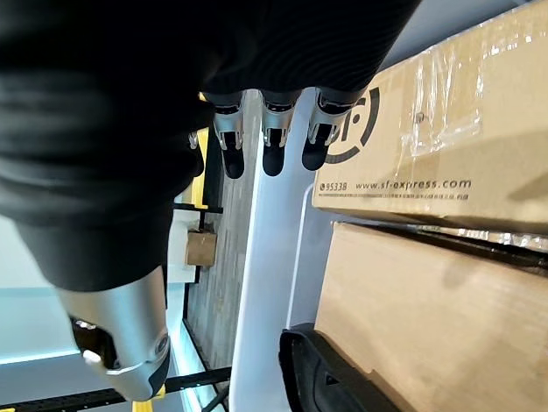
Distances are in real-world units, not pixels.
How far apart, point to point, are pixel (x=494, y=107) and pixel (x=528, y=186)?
Estimated: 0.061 meters.
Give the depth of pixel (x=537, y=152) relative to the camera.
Roughly 0.185 meters.
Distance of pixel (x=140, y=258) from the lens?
Maybe 0.060 meters.
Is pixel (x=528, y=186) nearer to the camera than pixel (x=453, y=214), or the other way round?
Closer: pixel (x=528, y=186)
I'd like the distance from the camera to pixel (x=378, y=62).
Estimated at 0.087 meters.
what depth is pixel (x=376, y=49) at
Maybe 0.080 meters.
